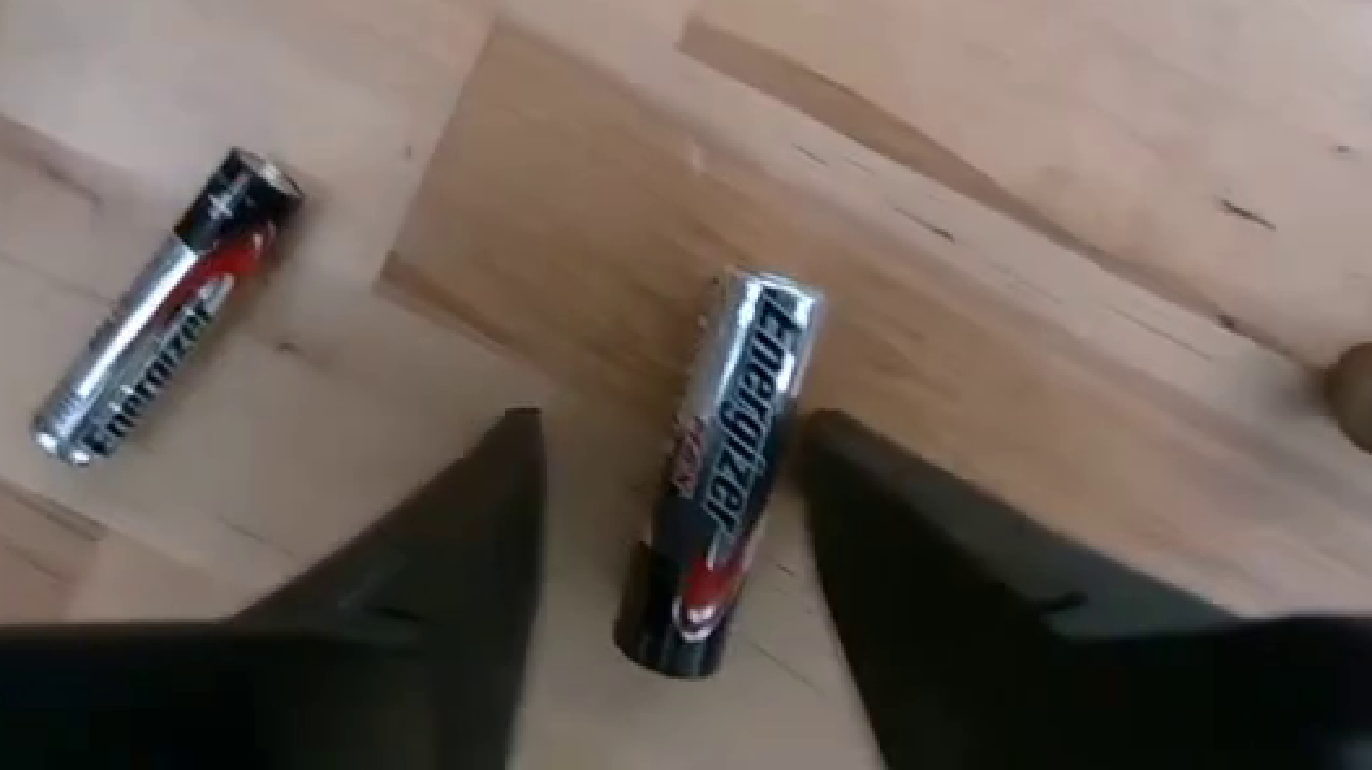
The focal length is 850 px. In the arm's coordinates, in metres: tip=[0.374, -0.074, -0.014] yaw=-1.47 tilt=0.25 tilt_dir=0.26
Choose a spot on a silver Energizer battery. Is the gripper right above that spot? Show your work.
Silver Energizer battery: pixel (214, 248)
Going straight down, the gripper lands at: (675, 448)
Gap right in the picture ≈ -0.055 m
Gap up in the picture ≈ 0.027 m
Picture right, in the arm's axes = (cos(yaw), sin(yaw)) = (cos(-1.47), sin(-1.47)) = (0.101, -0.995)
Picture up, in the arm's axes = (-sin(yaw), cos(yaw)) = (0.995, 0.101)
Move = gap right * picture right + gap up * picture up = -0.055 * (0.101, -0.995) + 0.027 * (0.995, 0.101) = (0.021, 0.057) m
Target = tip + move = (0.374, -0.074) + (0.021, 0.057) = (0.395, -0.017) m
Distance to move = sqrt(0.021^2 + 0.057^2) = 0.061 m
Lined up (within 0.02 m)? 0.061 >= 0.02, so no
